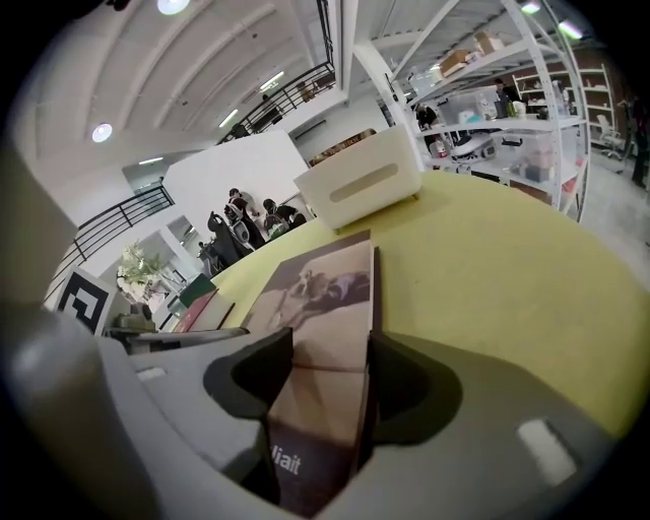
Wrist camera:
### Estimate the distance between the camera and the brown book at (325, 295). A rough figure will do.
Along the camera's viewing axis, the brown book at (325, 295) is 0.1 metres out.

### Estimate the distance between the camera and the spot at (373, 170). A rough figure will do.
Along the camera's viewing axis, the spot at (373, 170) is 0.2 metres out.

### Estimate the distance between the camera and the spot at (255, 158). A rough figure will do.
Along the camera's viewing axis, the spot at (255, 158) is 2.8 metres out.

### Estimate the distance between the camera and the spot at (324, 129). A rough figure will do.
Along the camera's viewing axis, the spot at (324, 129) is 4.3 metres out.

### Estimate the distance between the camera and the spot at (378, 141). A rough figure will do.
Along the camera's viewing axis, the spot at (378, 141) is 0.2 metres out.

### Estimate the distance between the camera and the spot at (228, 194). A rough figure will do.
Along the camera's viewing axis, the spot at (228, 194) is 3.2 metres out.

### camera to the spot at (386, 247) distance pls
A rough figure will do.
Seen from the camera, the spot at (386, 247) lies at a depth of 0.2 metres.

